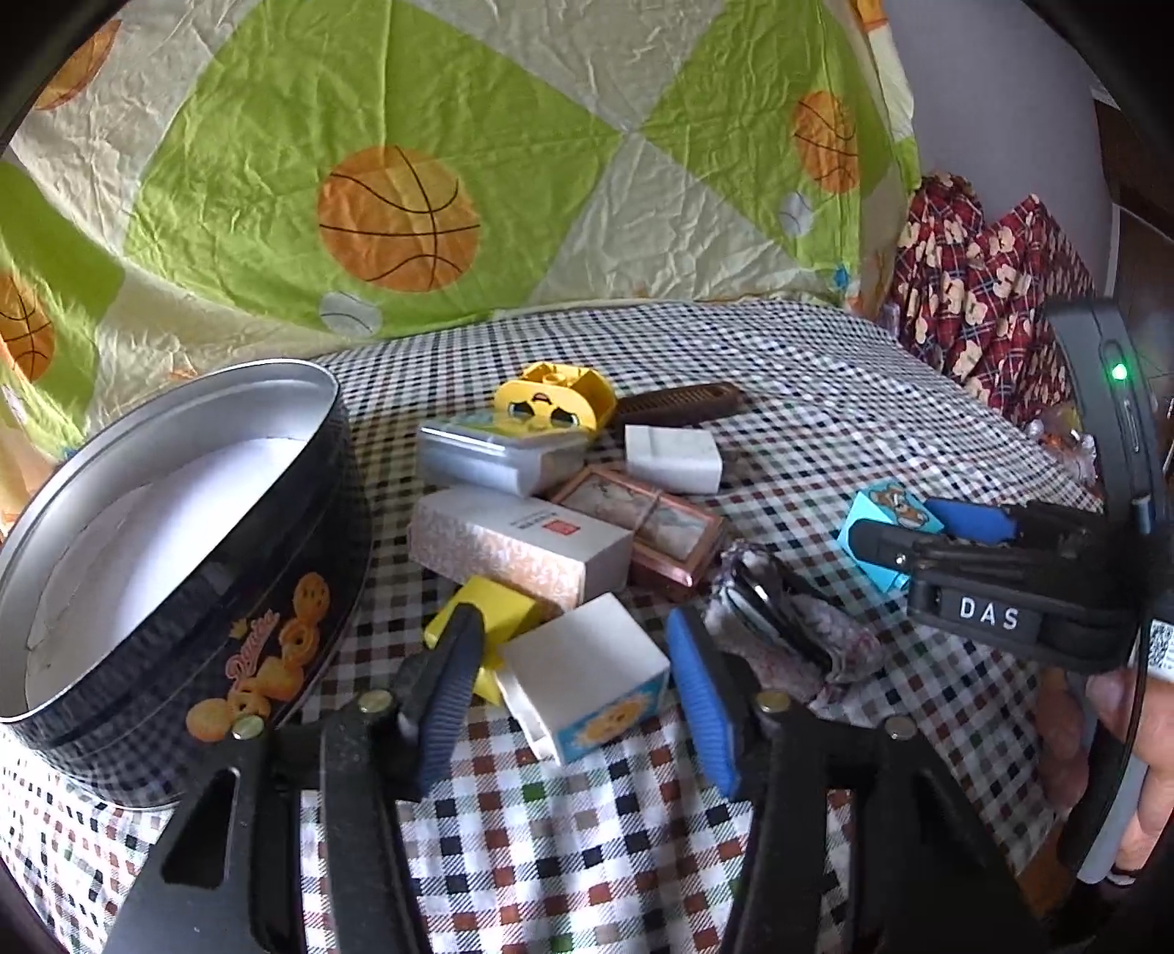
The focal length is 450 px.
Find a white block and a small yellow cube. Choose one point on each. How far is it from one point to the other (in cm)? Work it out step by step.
White block: pixel (674, 459), depth ≈ 21.2 cm
Small yellow cube: pixel (507, 610), depth ≈ 13.5 cm
Difference across the image ≈ 8.8 cm
Depth difference = 21.2 - 13.5 = 7.7 cm
Straight-line distance = √(difference across the image² + depth difference²) = √(8.8² + 7.7²) = 11.7 cm
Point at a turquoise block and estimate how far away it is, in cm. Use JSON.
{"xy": [886, 501], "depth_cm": 16.8}
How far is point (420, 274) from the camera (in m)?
0.384
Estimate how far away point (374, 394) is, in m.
0.330
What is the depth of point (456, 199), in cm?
34.6
